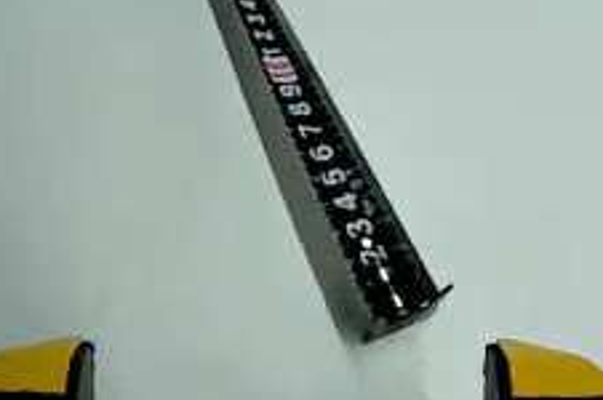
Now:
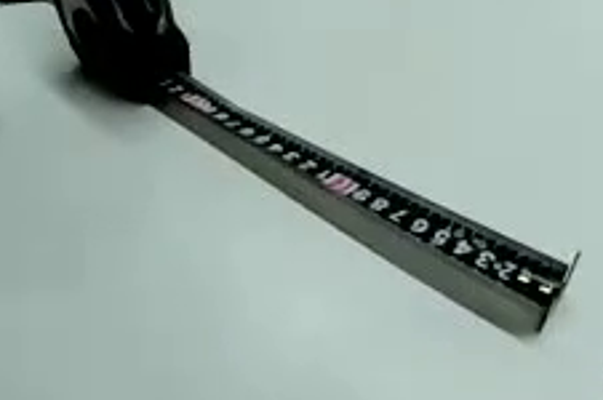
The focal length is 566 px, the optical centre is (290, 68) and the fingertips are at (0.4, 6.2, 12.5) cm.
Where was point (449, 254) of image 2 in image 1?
[325, 201]
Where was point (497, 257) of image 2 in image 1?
[374, 233]
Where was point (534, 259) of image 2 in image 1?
[409, 261]
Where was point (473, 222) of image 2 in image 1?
[375, 181]
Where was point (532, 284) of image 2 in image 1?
[387, 287]
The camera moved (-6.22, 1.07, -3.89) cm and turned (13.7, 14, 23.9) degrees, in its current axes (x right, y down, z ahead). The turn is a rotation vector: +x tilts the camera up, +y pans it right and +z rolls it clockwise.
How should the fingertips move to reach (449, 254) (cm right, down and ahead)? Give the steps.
In image 1: (325, 201)
Lens distortion: noticeable, but triangulation still works here
With the camera's turn undone = (325, 201) rotated by (-13.7, -14, -23.9) degrees = (272, 353)
Parallax in x = 272 - 449 = -177 px
Pixels from centre = 272 - 290 = -18 px
Depth = (focal length * move right - pixels from centre * move ahead) / parallax = (566 * (-6.22) - (-18) * (-3.89)) / (-177) = (-3520.52 - 70.02) / (-177) = -3590.54 / (-177) = 20.3 cm
Right of the camera: about 6.1 cm
Down from the camera: about 7.1 cm
From the fingertips = (right, down, depth) - fingertips = (6.1, 7.1, 20.3) - (0.4, 6.2, 12.5) = (5.7, 0.9, 7.8) cm
If I closed now, would that point be between the fingertips? no
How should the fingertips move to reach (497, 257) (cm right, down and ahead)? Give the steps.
In image 1: (374, 233)
Lens distortion: too large to triangulate
Depth: about 18.9 cm
Right of the camera: about 7.6 cm
Down from the camera: about 6.9 cm
From the fingertips = (right, down, depth) - fingertips = (7.6, 6.9, 18.9) - (0.4, 6.2, 12.5) = (7.2, 0.7, 6.4) cm
If I closed now, would that point be between the fingertips? no
